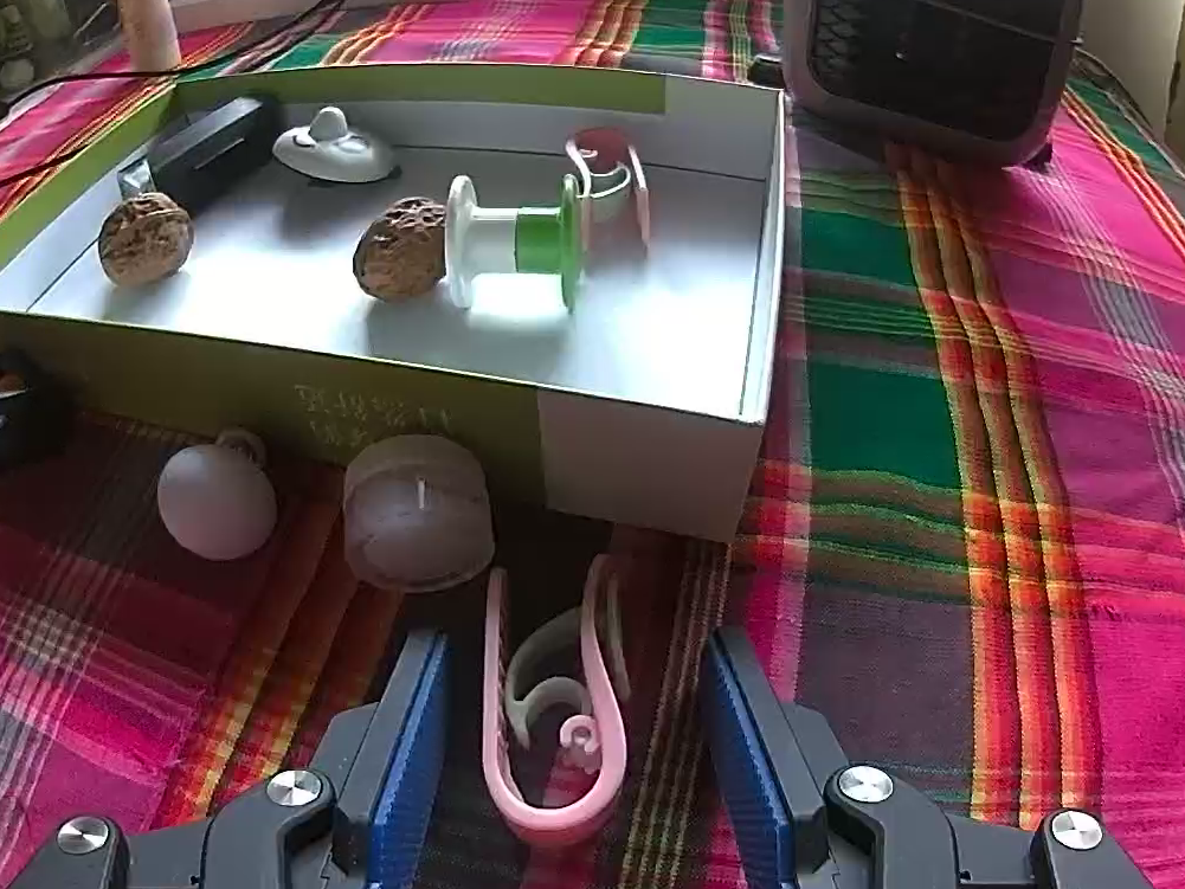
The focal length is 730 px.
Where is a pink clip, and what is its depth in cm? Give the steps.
Pixel: (591, 736)
Opposite edges: (483, 701), (617, 701)
Size in the image = 617 − 483 = 134 px
Actual size ≈ 2.0 cm
Distance from the camera = focal length × actual size / size in the image = 730 × 2.0 / 134 = 10.9 cm
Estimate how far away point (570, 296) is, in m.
0.175
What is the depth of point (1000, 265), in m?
0.202
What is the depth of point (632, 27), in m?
0.344
